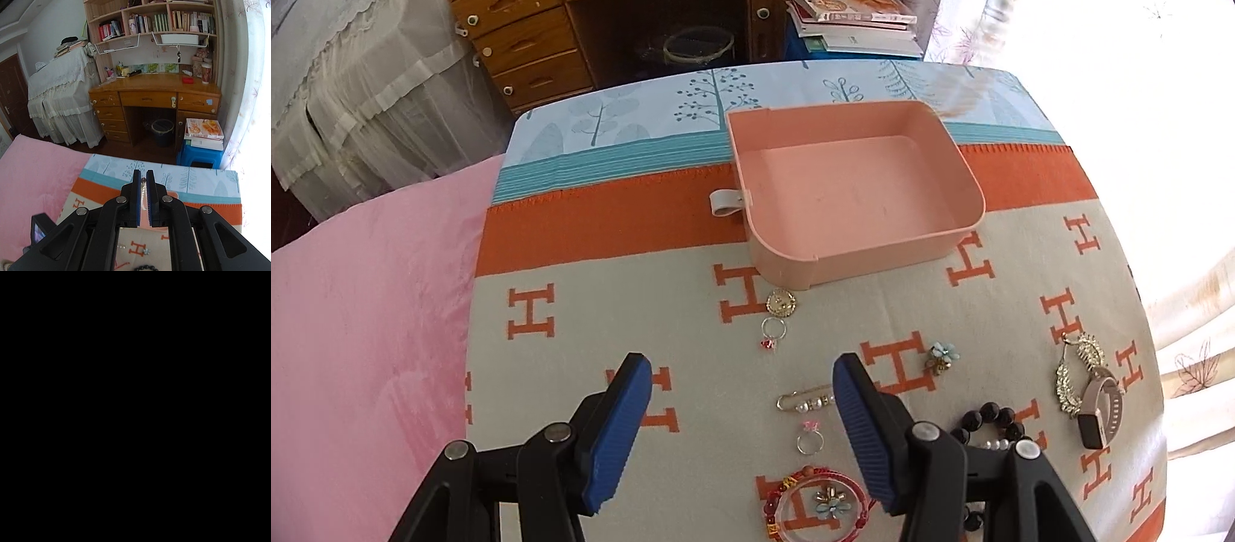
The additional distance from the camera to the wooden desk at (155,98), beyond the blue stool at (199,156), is 239 mm.
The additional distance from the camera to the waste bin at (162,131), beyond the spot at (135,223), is 1229 mm.
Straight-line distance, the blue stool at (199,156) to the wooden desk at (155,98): 563 mm.
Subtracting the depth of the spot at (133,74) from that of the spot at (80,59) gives -236 mm.
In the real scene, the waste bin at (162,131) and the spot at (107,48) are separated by 1147 mm, point to point.
